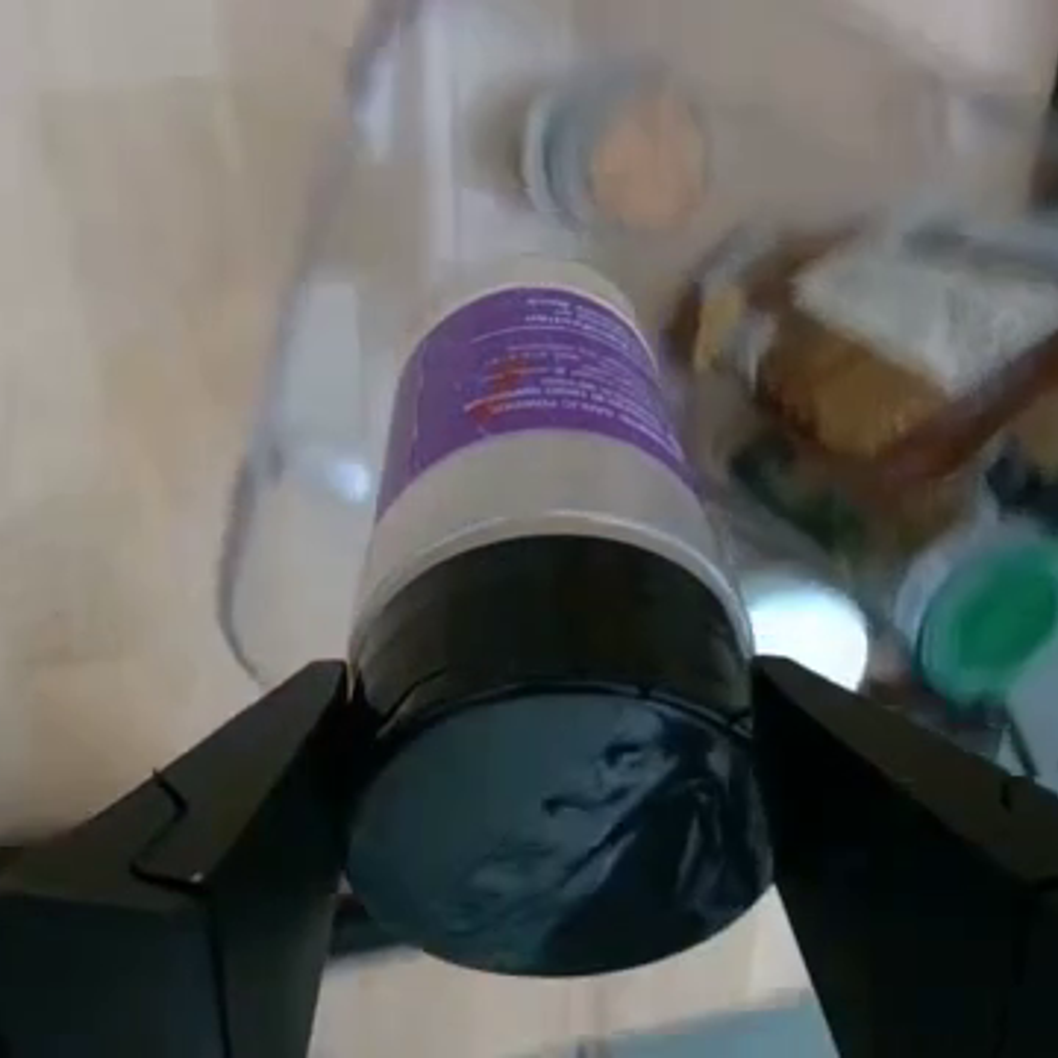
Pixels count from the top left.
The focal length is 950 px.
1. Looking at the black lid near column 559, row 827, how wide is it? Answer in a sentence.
It's about 3.2 cm across.
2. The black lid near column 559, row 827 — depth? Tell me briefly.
Close to 8.5 cm.
